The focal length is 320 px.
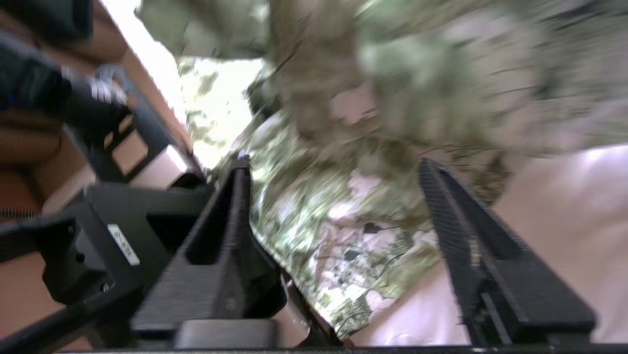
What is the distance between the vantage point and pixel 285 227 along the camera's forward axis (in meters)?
0.43

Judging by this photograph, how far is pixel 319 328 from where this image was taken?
441 mm

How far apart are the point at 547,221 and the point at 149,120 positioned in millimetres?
582

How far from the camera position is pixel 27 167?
1211 millimetres

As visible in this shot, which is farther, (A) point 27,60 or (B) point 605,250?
(A) point 27,60

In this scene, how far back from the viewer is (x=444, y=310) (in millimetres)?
349

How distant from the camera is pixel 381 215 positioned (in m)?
0.36

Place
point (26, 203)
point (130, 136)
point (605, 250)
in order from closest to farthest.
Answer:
point (605, 250) < point (130, 136) < point (26, 203)

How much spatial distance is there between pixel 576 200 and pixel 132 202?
44.5 centimetres

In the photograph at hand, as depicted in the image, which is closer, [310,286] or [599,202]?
[599,202]

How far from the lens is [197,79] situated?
1.594 feet

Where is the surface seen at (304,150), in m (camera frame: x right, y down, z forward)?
(-0.013, -0.035, 0.406)

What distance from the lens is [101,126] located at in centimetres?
52.8

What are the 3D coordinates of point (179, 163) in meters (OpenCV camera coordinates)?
(-0.214, -0.022, 0.502)

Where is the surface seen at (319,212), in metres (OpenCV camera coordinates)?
(0.006, 0.044, 0.406)

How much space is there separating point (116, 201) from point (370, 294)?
28.9cm

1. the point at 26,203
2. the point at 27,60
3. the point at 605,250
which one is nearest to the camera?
the point at 605,250

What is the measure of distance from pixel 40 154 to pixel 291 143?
1.29 meters

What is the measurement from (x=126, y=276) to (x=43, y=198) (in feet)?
4.32

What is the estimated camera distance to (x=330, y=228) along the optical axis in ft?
1.31

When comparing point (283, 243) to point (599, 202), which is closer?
point (599, 202)

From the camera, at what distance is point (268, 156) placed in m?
0.43
